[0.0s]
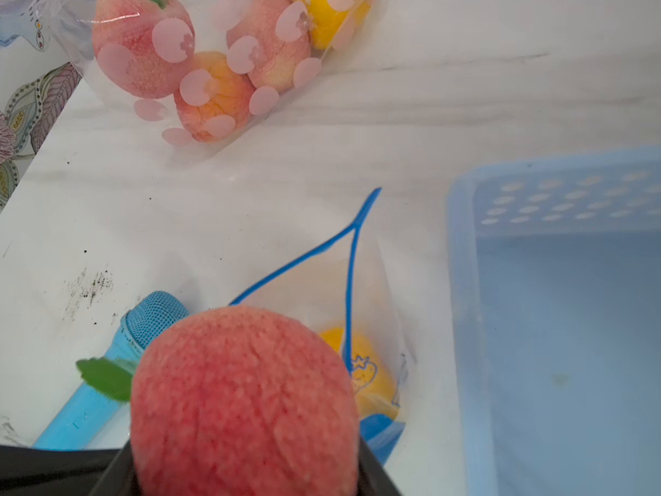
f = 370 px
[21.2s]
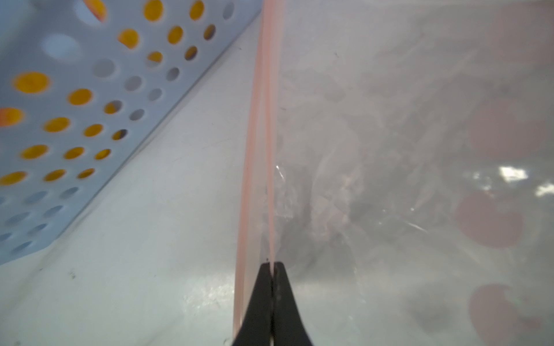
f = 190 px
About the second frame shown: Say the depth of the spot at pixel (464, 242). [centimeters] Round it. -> Around 11 centimetres
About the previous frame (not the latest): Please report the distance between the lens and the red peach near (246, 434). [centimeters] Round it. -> Around 7 centimetres
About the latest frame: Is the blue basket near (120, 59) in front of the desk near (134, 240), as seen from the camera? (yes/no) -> Yes
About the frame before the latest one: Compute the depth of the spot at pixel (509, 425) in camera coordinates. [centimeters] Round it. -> Around 24 centimetres
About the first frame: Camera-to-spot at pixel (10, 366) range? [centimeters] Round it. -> Around 30 centimetres
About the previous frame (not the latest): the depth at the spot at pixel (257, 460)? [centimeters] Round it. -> Around 7 centimetres
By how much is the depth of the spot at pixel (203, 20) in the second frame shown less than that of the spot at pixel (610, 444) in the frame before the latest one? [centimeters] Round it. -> 13 centimetres
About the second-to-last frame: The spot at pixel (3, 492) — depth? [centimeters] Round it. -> Around 8 centimetres
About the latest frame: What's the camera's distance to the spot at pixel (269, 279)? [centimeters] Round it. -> Around 8 centimetres
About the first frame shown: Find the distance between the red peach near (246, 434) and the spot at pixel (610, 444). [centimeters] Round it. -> Around 23 centimetres
